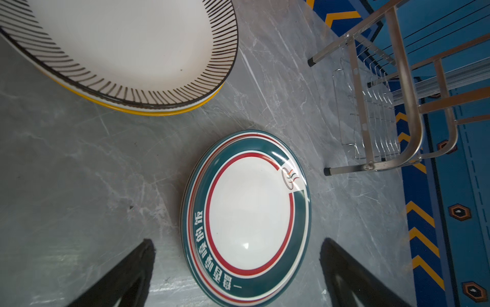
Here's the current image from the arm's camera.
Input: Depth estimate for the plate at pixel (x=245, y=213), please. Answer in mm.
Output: 225
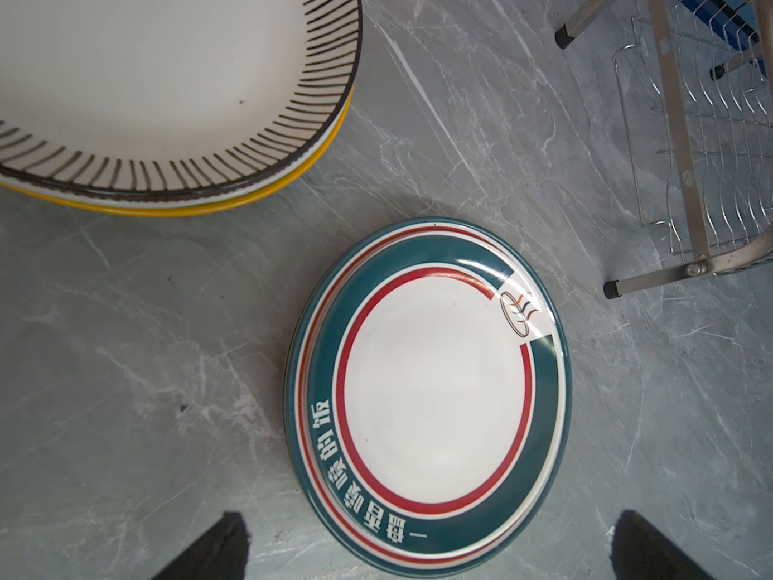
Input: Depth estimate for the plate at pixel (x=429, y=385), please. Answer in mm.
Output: 237
